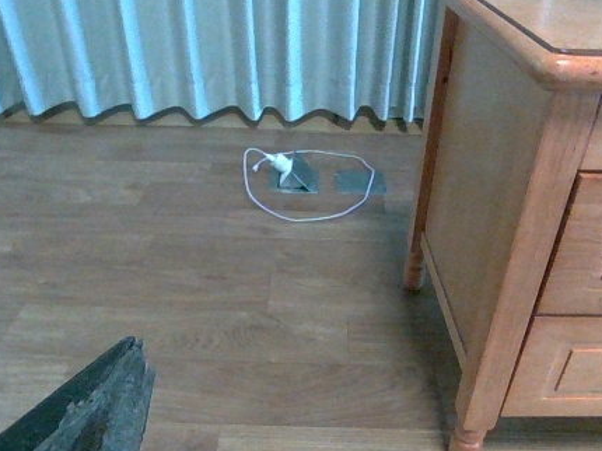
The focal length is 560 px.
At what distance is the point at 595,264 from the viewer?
486 mm

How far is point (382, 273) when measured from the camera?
1031mm

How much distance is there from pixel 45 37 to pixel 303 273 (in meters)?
1.000

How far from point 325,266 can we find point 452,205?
0.382 metres

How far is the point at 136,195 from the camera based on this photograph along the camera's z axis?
1268 mm

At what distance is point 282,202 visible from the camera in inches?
49.44

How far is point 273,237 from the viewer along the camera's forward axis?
44.53 inches

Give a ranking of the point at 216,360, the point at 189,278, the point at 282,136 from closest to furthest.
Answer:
the point at 216,360 → the point at 189,278 → the point at 282,136

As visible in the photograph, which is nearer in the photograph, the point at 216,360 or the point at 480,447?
the point at 480,447

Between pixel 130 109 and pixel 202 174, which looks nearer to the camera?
pixel 202 174

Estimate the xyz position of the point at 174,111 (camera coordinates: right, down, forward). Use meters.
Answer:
(-0.370, -0.333, 1.660)

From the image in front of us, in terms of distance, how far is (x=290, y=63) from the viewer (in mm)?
1507

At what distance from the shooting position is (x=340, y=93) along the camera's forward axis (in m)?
1.583

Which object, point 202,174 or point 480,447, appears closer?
point 480,447

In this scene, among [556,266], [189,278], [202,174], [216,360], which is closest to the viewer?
[556,266]

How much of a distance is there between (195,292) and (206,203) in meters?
0.310

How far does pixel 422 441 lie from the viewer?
71.2 centimetres

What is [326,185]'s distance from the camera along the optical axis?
132.7cm

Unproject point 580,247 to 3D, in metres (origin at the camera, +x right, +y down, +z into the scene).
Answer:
(0.243, 0.019, 0.476)

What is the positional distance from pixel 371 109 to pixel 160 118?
2.020 ft

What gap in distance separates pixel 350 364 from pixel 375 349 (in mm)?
54

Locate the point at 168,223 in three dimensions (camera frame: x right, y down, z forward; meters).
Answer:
(-0.274, -0.003, 1.170)

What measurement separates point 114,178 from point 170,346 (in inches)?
23.90
